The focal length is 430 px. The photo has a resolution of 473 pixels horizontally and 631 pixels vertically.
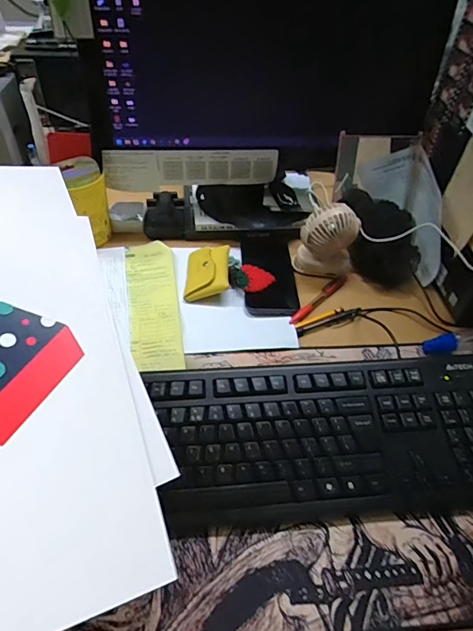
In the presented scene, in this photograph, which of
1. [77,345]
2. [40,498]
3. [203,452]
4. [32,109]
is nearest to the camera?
[40,498]

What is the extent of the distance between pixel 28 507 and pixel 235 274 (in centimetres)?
40.7

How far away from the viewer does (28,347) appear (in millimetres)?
325

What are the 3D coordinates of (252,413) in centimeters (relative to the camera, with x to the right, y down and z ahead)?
(1.6, 9.8, 42.7)

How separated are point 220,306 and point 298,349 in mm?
126

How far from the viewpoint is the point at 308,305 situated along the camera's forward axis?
591 mm

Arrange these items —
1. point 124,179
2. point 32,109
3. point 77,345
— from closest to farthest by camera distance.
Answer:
point 77,345 → point 32,109 → point 124,179

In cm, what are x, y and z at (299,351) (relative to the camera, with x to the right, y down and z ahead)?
(7.9, 4.5, 53.6)

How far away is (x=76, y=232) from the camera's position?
1.296 ft

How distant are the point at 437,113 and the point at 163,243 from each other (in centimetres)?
43.8

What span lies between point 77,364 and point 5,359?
0.166ft

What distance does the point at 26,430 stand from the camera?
29.9cm

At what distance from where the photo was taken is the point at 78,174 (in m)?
0.60

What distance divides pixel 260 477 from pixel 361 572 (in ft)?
0.38

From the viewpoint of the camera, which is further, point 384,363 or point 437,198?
point 437,198

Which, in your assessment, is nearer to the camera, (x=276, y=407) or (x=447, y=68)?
(x=276, y=407)

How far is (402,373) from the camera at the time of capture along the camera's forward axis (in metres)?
0.46

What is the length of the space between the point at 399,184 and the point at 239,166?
0.28m

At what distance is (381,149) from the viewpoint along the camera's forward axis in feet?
2.58

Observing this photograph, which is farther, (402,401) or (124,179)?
(124,179)

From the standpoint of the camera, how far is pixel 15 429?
29.6 centimetres

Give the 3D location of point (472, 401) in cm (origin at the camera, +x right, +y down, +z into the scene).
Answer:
(24.9, 9.0, 45.1)

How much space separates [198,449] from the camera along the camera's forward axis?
406 millimetres
